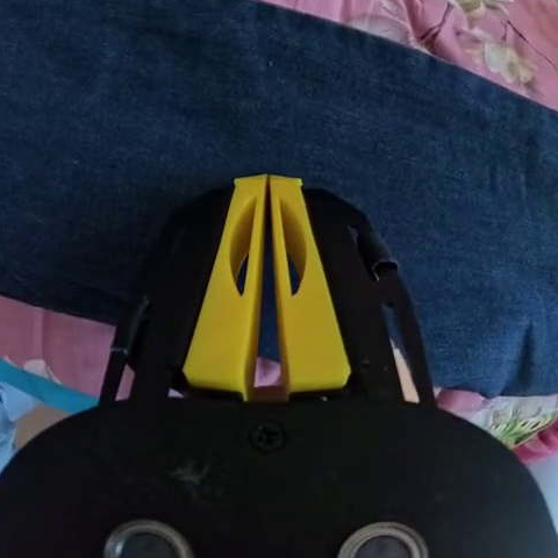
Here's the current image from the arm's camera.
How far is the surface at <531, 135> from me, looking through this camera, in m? 0.183 m
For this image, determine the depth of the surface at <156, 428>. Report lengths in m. 0.054 m
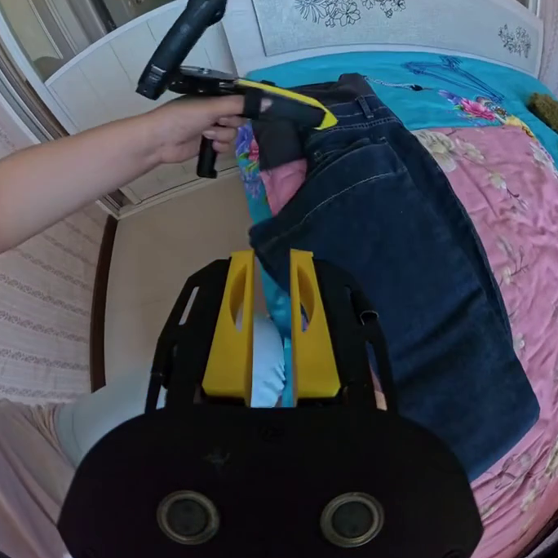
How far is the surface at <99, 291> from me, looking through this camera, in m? 1.058 m
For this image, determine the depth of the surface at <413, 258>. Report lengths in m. 0.298 m
